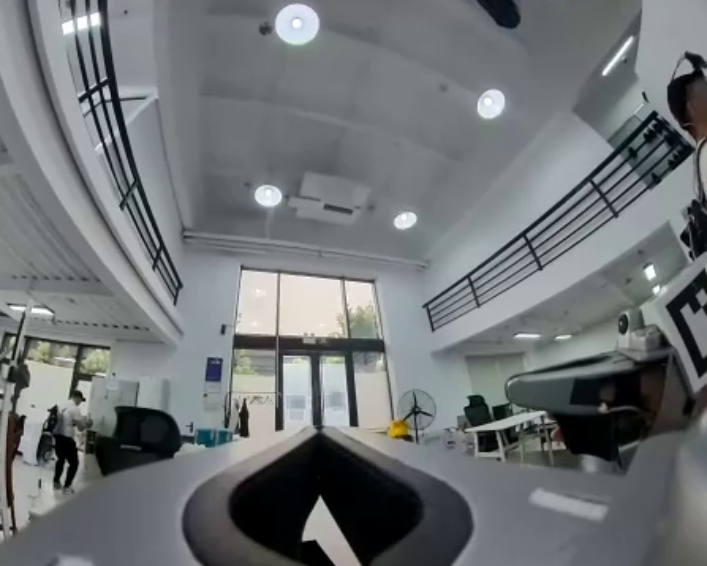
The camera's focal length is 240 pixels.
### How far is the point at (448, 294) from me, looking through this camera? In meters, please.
5.90 m

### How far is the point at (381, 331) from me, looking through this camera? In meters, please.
5.86 m

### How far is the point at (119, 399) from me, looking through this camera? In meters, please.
2.48 m

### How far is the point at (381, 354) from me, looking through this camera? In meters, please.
5.61 m

